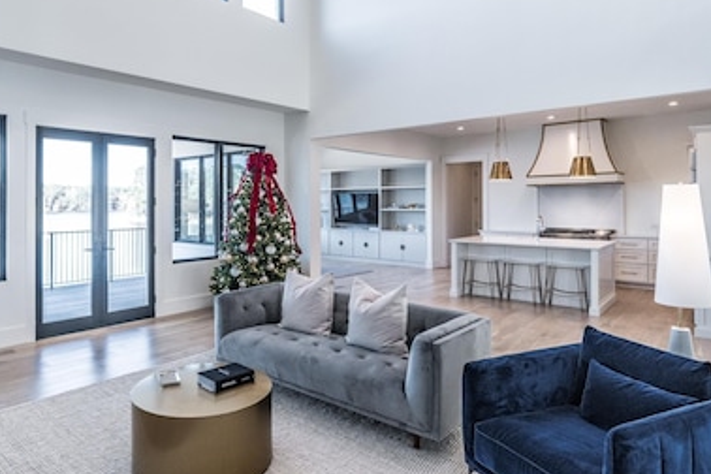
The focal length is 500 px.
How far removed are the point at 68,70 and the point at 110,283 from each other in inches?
97.2

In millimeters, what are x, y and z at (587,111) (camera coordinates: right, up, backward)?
(3222, 1811, -7350)

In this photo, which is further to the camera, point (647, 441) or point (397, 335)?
point (397, 335)

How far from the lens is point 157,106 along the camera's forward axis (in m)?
5.95

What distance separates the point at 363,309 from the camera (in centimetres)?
371

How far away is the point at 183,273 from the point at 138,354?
1.85 meters

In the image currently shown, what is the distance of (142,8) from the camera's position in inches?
197

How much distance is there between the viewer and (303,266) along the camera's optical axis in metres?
7.60

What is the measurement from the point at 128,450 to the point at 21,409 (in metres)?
1.11

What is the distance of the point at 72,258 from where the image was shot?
17.4 ft

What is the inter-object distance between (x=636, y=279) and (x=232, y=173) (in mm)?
6899

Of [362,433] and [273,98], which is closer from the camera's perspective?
[362,433]

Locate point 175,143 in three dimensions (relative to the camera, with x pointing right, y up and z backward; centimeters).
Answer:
(-243, 126, -631)

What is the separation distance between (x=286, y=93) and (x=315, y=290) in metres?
3.78

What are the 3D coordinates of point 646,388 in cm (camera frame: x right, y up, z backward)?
(128, -66, -248)

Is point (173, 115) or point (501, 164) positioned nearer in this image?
point (173, 115)

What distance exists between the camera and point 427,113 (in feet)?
20.3

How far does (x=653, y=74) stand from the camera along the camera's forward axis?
4.92 metres

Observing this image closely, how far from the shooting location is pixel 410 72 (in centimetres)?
632

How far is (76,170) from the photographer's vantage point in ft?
17.3

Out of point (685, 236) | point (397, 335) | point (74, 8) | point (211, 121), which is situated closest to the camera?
point (685, 236)

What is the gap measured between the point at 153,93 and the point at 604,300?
6.61m

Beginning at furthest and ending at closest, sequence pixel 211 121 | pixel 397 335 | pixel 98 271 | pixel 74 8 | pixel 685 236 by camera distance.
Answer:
pixel 211 121 → pixel 98 271 → pixel 74 8 → pixel 397 335 → pixel 685 236
